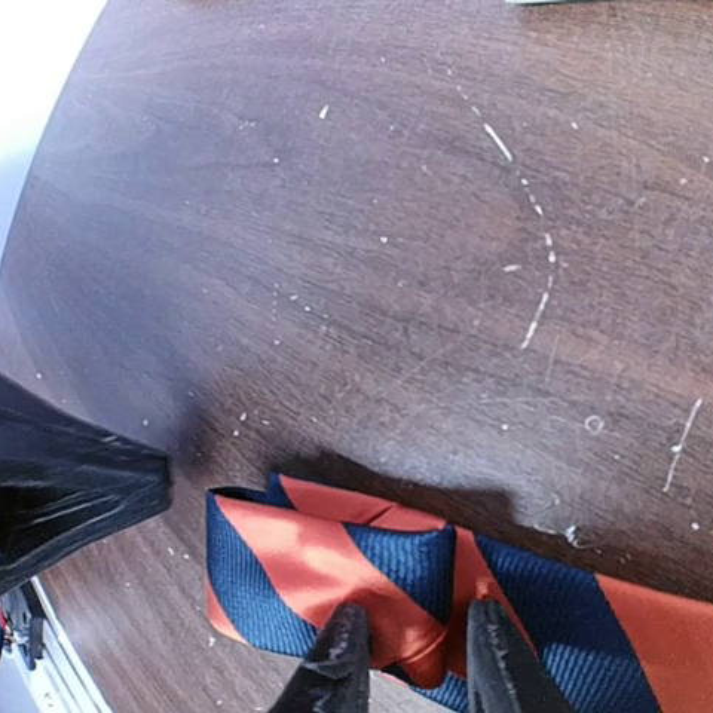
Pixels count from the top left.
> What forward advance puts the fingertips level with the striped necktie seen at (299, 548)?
0.9 centimetres.
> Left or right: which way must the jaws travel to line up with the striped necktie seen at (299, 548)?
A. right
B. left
B. left
